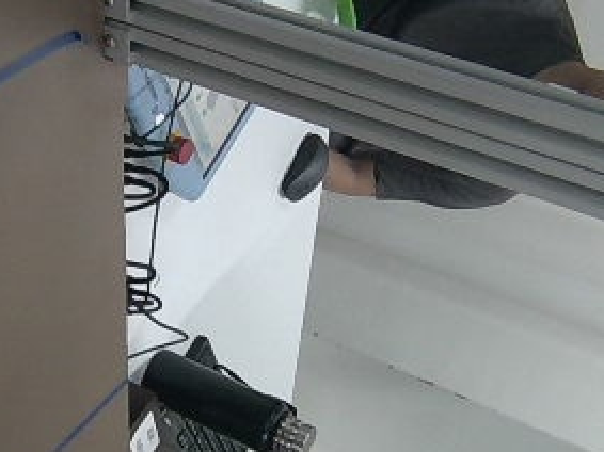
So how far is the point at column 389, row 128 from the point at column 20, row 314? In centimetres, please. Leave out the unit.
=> 31.3
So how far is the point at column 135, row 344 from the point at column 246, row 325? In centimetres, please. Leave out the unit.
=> 36.4
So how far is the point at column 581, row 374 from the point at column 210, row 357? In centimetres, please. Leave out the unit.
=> 147.5
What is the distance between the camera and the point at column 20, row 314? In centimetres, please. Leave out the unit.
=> 73.7
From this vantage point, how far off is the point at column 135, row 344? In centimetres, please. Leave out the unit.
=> 119.0
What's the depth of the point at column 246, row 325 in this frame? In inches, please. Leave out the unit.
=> 60.4
